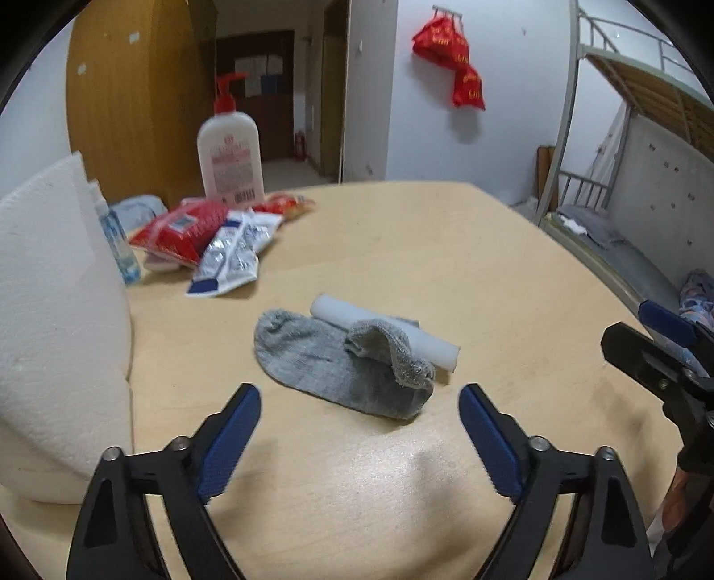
Prompt: Guess how far point (x=336, y=225) is from the lens. Report lengths in inches.
Response: 12.5

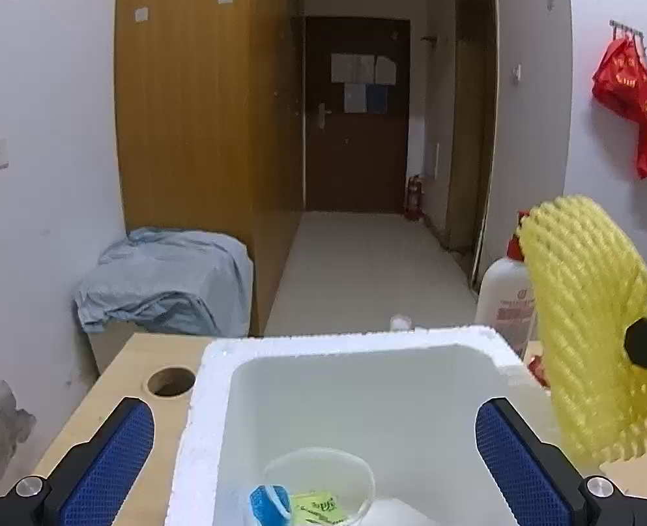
Prompt: Guess how far point (x=352, y=340) is from the lens. Report lengths in inches.
Response: 8.9

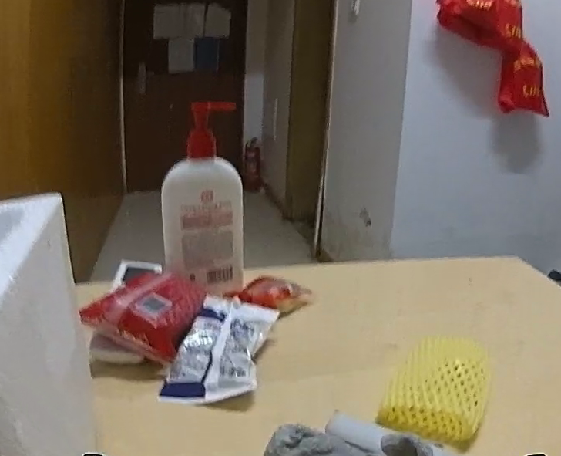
Prompt: Guess how far point (x=128, y=437) is from the lens. Report lengths in inches.
Response: 11.4

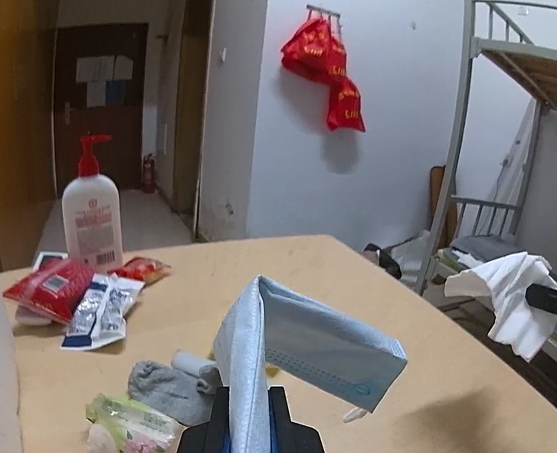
Prompt: Guess how far point (x=176, y=57) is from the lens. Report lengths in inches.
Response: 114.1

